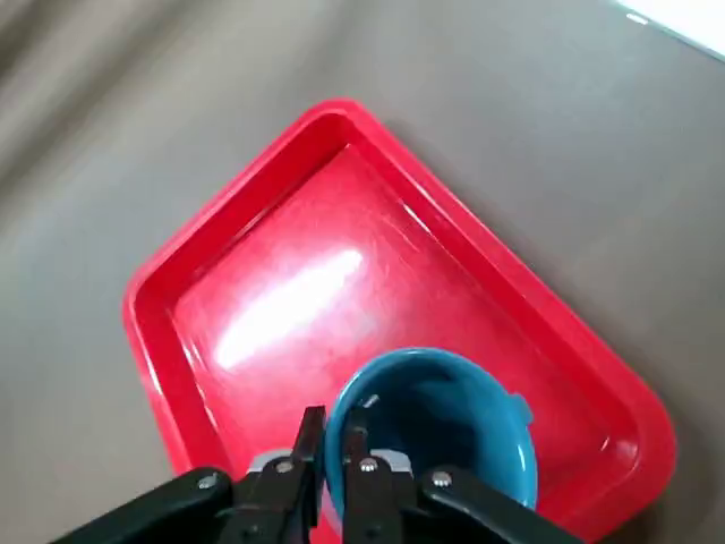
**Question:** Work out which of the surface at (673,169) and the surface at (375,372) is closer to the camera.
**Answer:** the surface at (375,372)

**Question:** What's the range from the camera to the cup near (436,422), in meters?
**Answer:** ~0.184 m

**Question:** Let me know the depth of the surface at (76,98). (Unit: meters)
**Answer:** ~0.572 m

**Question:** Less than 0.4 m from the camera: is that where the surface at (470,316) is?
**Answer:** yes

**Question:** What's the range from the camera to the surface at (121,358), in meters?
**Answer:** ~0.393 m

